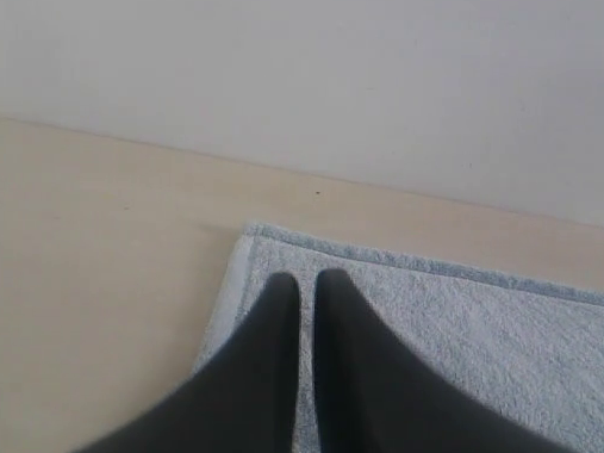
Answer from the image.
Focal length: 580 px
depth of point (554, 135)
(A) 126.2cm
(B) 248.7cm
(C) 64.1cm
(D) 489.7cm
C
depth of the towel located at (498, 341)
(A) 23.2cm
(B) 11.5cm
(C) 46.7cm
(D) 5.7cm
C
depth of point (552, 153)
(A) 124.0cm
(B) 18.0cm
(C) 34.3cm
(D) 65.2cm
D
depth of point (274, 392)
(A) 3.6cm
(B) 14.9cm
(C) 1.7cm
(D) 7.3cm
D
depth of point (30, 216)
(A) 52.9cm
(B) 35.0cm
A
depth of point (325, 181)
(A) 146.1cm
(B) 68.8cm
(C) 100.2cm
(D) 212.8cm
B
